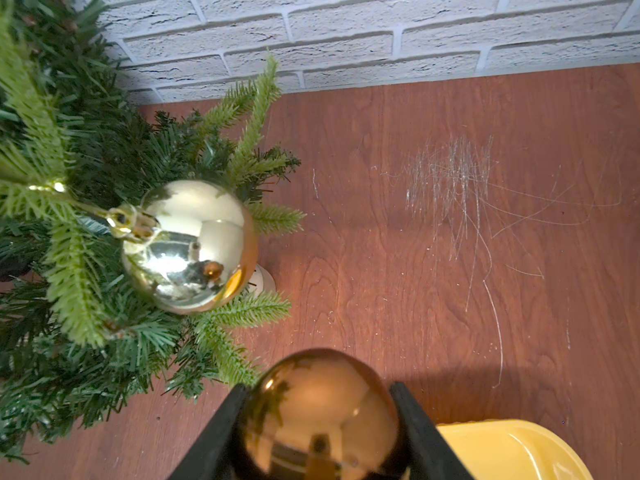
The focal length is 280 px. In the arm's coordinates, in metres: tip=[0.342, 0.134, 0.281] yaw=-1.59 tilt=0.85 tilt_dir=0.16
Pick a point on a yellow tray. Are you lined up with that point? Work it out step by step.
Yellow tray: pixel (512, 456)
Going straight down, the gripper lands at: (323, 399)
Offset right in the picture ≈ 0.148 m
Offset up in the picture ≈ -0.075 m
Picture right, in the arm's axes = (cos(yaw), sin(yaw)) = (cos(-1.59), sin(-1.59)) = (-0.019, -1.000)
Picture up, in the arm's axes = (-sin(yaw), cos(yaw)) = (1.000, -0.019)
Move = offset right × picture right + offset up × picture up = 0.148 × (-0.019, -1.000) + (-0.075) × (1.000, -0.019) = (-0.078, -0.147) m
New position = tip + move = (0.342, 0.134) + (-0.078, -0.147) = (0.264, -0.013) m
Length of the move = √((-0.078)² + (-0.147)²) = 0.166 m
Lined up (within 0.02 m)? 0.166 ≥ 0.02, so no
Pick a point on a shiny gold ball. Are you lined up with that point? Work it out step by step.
Shiny gold ball: pixel (189, 247)
Going straight down, the gripper lands at: (323, 399)
Offset right in the picture ≈ -0.051 m
Offset up in the picture ≈ 0.049 m
Picture right, in the arm's axes = (cos(yaw), sin(yaw)) = (cos(-1.59), sin(-1.59)) = (-0.019, -1.000)
Picture up, in the arm's axes = (-sin(yaw), cos(yaw)) = (1.000, -0.019)
Move = offset right × picture right + offset up × picture up = -0.051 × (-0.019, -1.000) + 0.049 × (1.000, -0.019) = (0.050, 0.050) m
New position = tip + move = (0.342, 0.134) + (0.050, 0.050) = (0.392, 0.184) m
Length of the move = √(0.050² + 0.050²) = 0.071 m
Lined up (within 0.02 m)? 0.071 ≥ 0.02, so no
